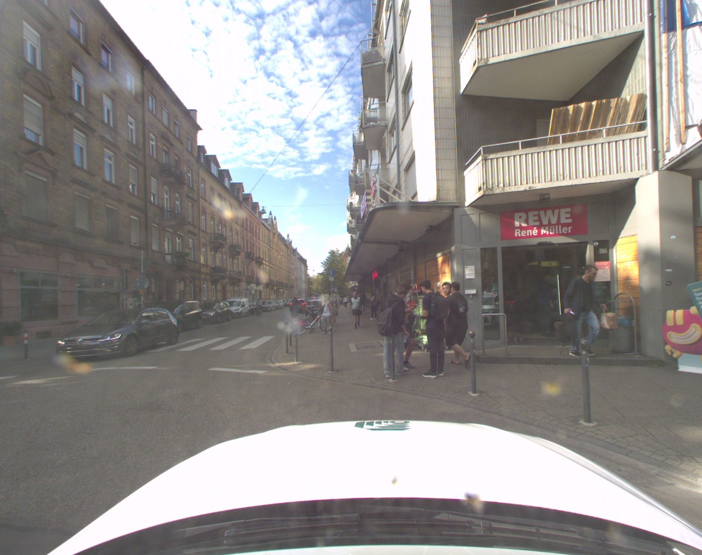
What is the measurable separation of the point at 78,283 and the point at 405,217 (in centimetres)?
1862

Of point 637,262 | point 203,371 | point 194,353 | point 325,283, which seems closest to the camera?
point 637,262

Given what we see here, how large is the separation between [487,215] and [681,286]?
151 inches

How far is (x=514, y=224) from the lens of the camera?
7.63m

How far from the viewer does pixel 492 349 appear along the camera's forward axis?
7456 millimetres

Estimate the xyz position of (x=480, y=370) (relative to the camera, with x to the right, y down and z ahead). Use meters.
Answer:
(2.40, 1.69, 5.96)

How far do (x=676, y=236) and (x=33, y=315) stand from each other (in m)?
24.5

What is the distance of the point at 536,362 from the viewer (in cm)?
626

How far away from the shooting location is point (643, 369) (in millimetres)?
5342

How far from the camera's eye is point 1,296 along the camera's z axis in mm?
14686

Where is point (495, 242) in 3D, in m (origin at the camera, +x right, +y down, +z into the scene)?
(3.44, -0.81, 7.72)

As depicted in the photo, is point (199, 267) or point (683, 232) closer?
point (683, 232)

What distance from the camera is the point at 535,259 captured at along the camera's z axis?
39.6 ft

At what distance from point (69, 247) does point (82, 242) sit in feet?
3.70

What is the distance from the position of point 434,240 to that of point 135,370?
834 centimetres

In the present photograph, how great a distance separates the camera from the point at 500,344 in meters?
7.58

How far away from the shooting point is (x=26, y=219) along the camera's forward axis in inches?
624

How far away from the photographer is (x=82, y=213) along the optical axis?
19.5m

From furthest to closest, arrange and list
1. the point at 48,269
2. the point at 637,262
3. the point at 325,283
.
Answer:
the point at 325,283 > the point at 48,269 > the point at 637,262

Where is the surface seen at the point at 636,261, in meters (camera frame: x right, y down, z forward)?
(5.66, -0.32, 6.22)

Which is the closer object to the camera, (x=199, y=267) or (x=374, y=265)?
(x=374, y=265)

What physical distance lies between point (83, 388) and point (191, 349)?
4.87m

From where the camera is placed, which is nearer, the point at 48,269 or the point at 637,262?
the point at 637,262
